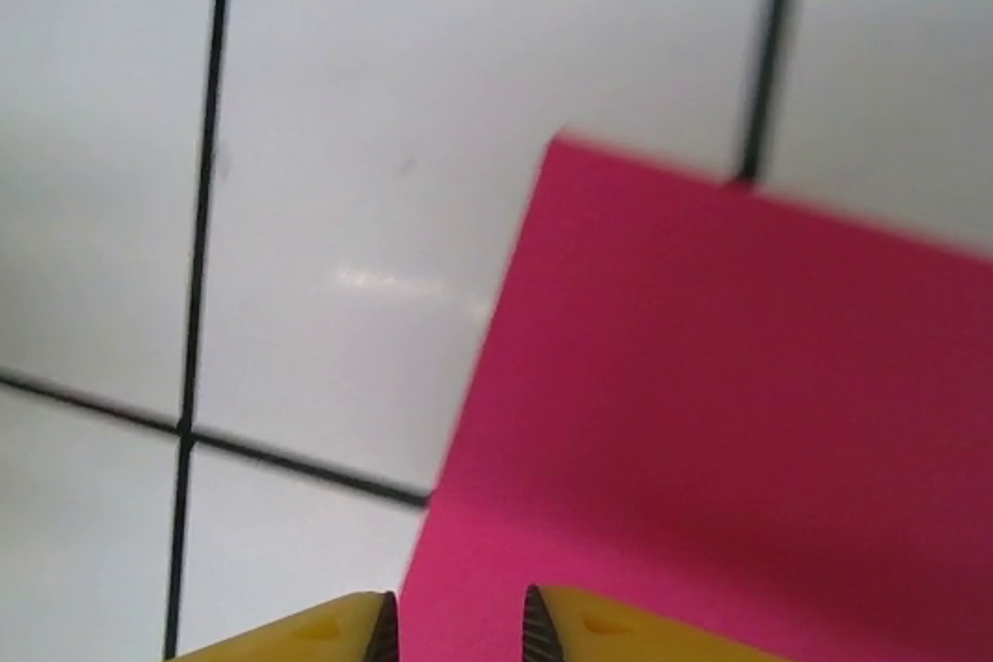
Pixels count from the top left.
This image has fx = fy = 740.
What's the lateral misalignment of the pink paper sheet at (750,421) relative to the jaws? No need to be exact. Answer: 4 cm right
